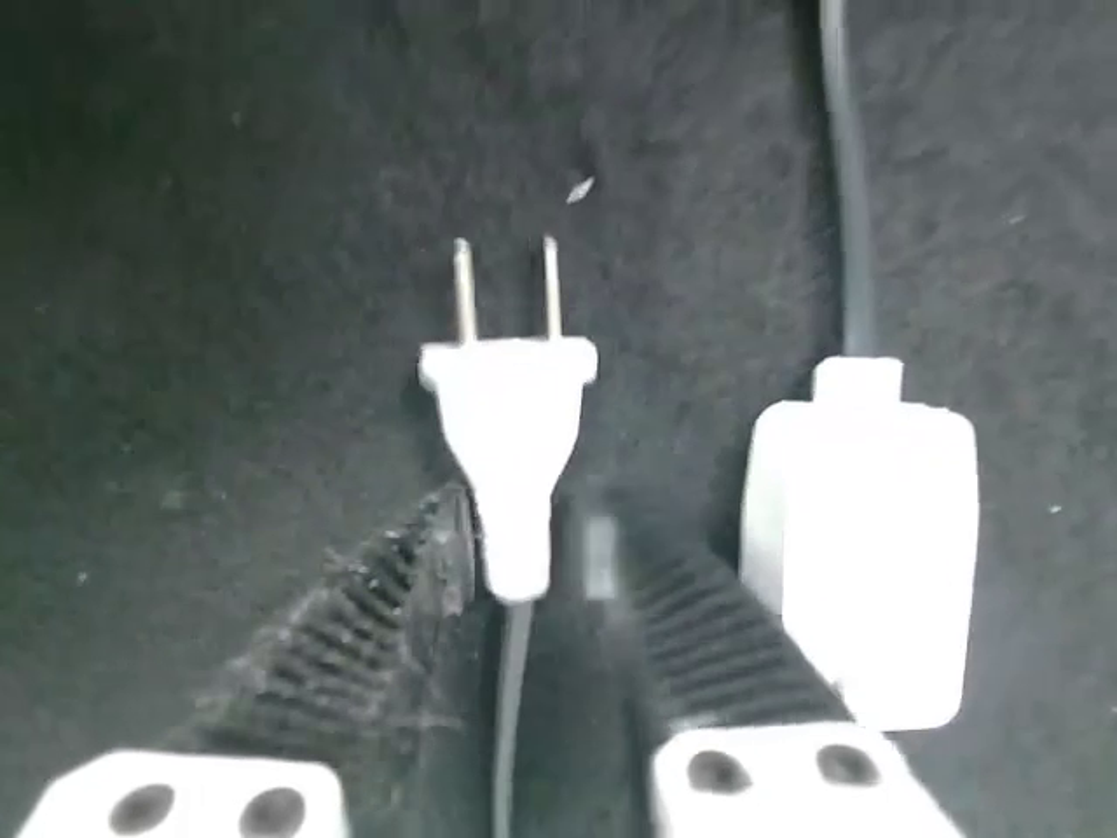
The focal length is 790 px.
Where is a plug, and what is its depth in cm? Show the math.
Position in the image: (507, 391)
Opposite edges: (445, 436), (581, 392)
Span in the image = sqrt((581 - 445)^2 + (436 - 392)^2) = 143 px
Real span: about 2.0 cm
Distance = focal length * real span / span in the image = 790 * 2.0 / 143 = 11.0 cm
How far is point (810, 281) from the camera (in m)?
0.124
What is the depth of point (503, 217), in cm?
11.6
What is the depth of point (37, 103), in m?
0.106
